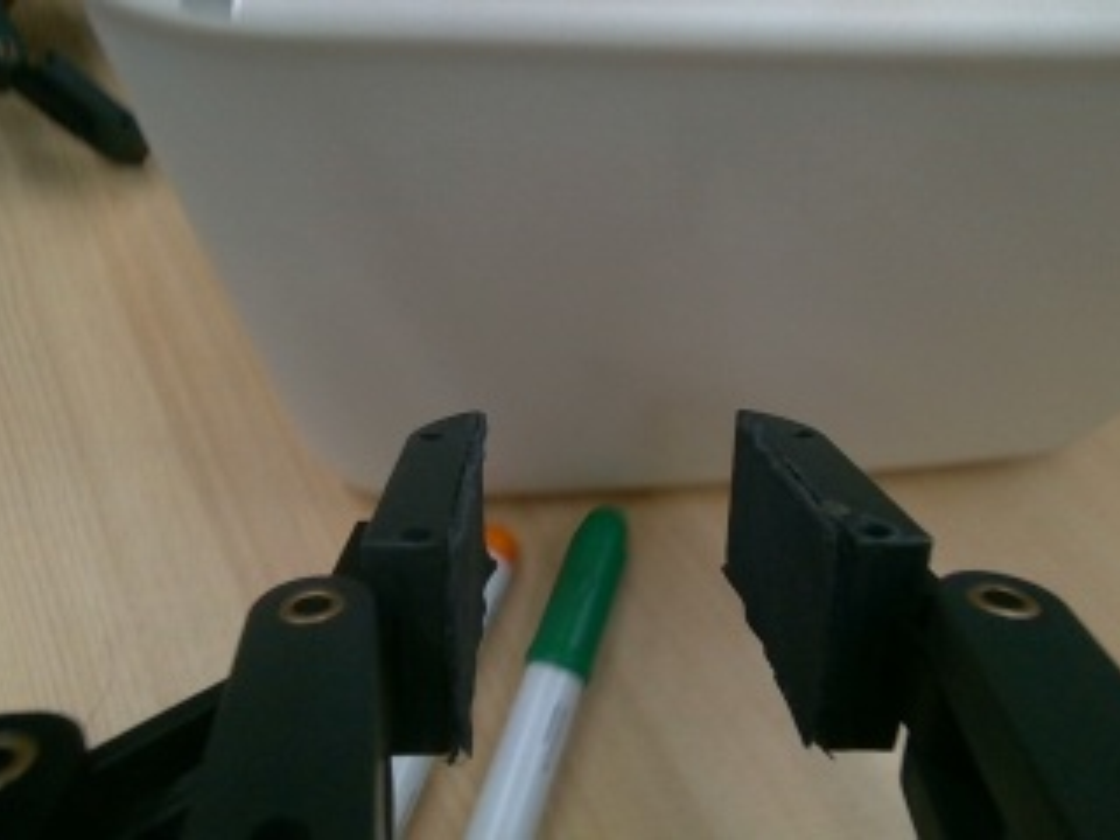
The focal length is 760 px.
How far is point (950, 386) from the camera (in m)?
0.179
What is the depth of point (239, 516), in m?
0.212
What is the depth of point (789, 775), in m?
0.187
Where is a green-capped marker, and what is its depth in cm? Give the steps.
Location: (575, 614)
Edge pixels: (529, 669), (582, 687)
Size in pixels = sqrt((582 - 529)^2 + (687 - 669)^2) = 56 px
True size ≈ 1.3 cm
Depth = focal length * true size / size in pixels = 760 * 1.3 / 56 = 17.6 cm
